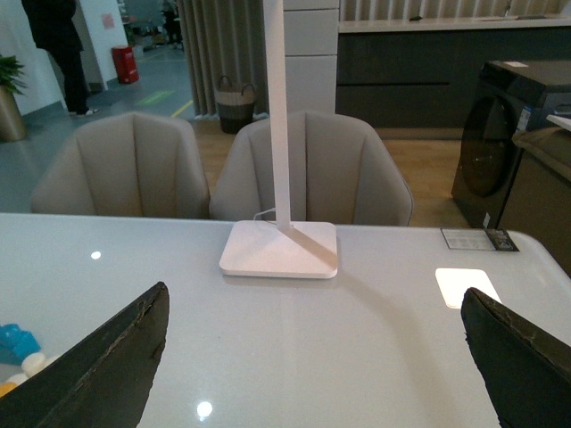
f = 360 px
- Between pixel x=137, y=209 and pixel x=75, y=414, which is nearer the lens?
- pixel x=75, y=414
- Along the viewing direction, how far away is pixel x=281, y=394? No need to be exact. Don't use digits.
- forty-seven centimetres
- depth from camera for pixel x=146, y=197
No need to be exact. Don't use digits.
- one hundred centimetres
